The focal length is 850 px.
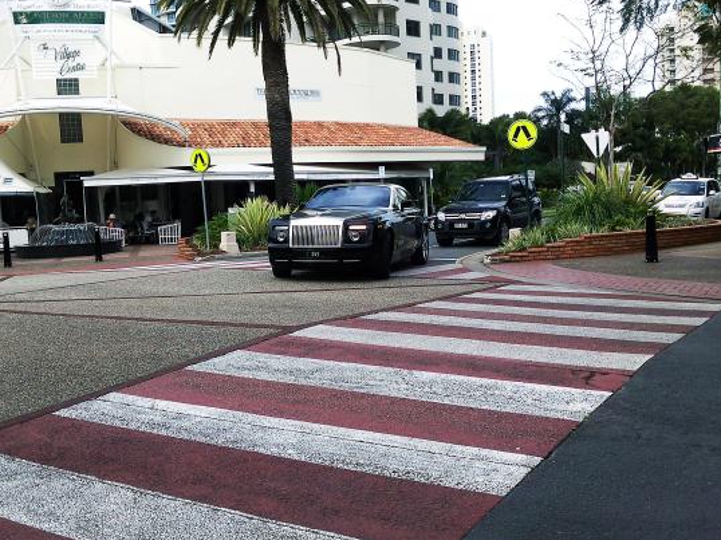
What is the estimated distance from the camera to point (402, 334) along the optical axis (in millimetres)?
9189

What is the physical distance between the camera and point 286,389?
6877 mm

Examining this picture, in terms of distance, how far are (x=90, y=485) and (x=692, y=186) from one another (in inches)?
1207

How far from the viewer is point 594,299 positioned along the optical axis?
11771 millimetres

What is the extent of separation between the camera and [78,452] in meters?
5.47

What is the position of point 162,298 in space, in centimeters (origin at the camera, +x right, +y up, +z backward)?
(-307, -44, -1310)

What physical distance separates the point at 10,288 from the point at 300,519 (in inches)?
525

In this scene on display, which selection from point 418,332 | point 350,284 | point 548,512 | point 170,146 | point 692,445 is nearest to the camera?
point 548,512

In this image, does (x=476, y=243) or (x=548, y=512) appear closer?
(x=548, y=512)

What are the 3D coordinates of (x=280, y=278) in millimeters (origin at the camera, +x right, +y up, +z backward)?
(-1451, -146, -15418)

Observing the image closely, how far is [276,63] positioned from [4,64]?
52.5 feet

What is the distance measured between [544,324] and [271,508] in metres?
5.79

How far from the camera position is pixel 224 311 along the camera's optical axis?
441 inches

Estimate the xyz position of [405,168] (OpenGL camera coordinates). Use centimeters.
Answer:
(225, 510, -4260)

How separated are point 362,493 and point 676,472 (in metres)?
1.79

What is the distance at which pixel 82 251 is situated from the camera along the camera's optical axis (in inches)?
1062

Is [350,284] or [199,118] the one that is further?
[199,118]

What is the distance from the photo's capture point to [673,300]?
452 inches

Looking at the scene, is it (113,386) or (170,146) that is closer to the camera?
(113,386)

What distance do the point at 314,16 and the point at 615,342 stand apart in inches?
759

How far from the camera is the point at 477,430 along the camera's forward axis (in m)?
5.73

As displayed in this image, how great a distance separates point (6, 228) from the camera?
3091cm

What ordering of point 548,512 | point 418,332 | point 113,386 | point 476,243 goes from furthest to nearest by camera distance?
point 476,243 → point 418,332 → point 113,386 → point 548,512
